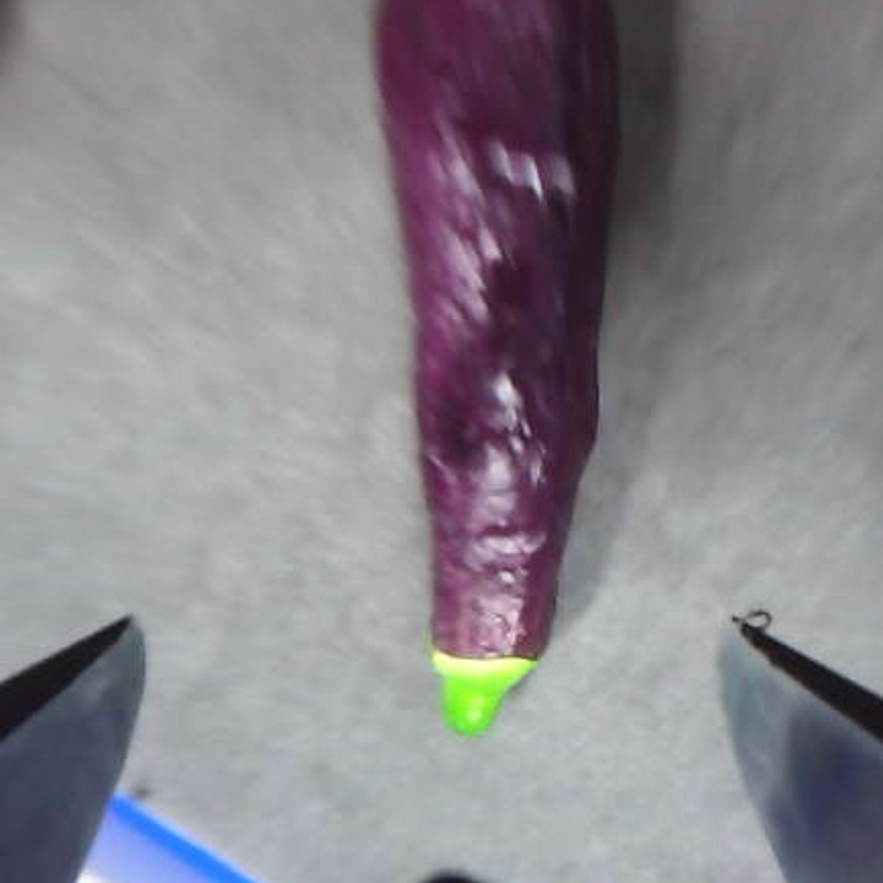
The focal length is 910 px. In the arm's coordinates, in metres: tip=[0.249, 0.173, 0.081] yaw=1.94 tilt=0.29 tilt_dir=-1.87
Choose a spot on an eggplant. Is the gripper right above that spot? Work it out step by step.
Eggplant: pixel (497, 68)
Spot straight below the gripper: (487, 558)
Gap right in the image ≈ 0.001 m
Gap up in the image ≈ 0.085 m
Image right, in the arm's axes = (cos(yaw), sin(yaw)) = (cos(1.94), sin(1.94)) = (-0.361, 0.933)
Image up, in the arm's axes = (-sin(yaw), cos(yaw)) = (-0.933, -0.361)
Move = gap right × image right + gap up × image up = 0.001 × (-0.361, 0.933) + 0.085 × (-0.933, -0.361) = (-0.080, -0.030) m
New position = tip + move = (0.249, 0.173) + (-0.080, -0.030) = (0.169, 0.143) m
Length of the move = √((-0.080)² + (-0.030)²) = 0.085 m
Lined up (within 0.02 m)? 0.085 ≥ 0.02, so no
